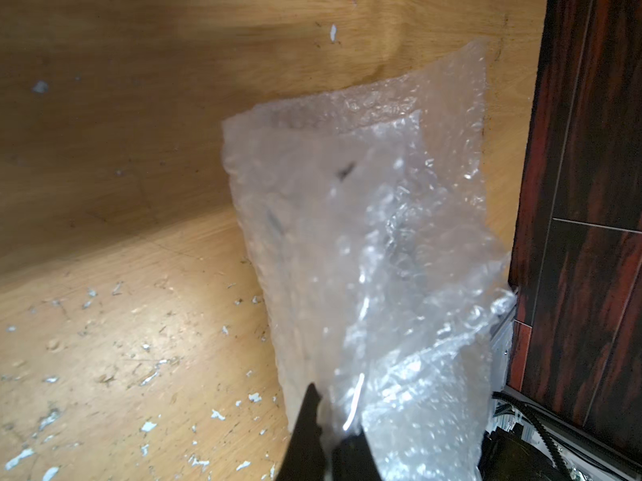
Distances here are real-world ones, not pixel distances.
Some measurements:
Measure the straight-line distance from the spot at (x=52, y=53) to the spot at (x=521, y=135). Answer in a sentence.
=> Going straight from the spot at (x=52, y=53) to the spot at (x=521, y=135) covers 51.2 centimeters.
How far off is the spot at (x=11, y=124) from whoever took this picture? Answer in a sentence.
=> The camera's distance to the spot at (x=11, y=124) comes out to 9.0 centimeters.
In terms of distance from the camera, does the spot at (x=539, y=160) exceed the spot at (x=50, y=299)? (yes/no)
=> Yes
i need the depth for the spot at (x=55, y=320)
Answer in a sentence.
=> The spot at (x=55, y=320) has a depth from the camera of 10.9 centimeters.
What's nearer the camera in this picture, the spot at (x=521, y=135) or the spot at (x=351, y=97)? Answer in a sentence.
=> Between the spot at (x=351, y=97) and the spot at (x=521, y=135), the nearer to the camera turns out to be the spot at (x=351, y=97).
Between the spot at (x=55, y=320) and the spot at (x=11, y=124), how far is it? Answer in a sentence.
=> The 3D distance between the spot at (x=11, y=124) and the spot at (x=55, y=320) comes to 7.0 centimeters.
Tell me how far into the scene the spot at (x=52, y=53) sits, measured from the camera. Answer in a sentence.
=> Measured from the camera, the spot at (x=52, y=53) is 9.2 centimeters away.
